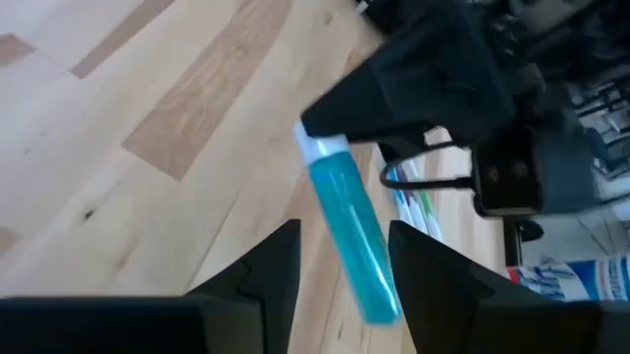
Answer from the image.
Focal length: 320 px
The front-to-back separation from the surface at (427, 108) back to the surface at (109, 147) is 79 millimetres.
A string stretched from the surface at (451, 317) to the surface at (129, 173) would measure 217 millimetres.
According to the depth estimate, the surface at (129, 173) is 216 millimetres from the camera.
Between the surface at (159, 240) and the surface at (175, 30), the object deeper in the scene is the surface at (175, 30).
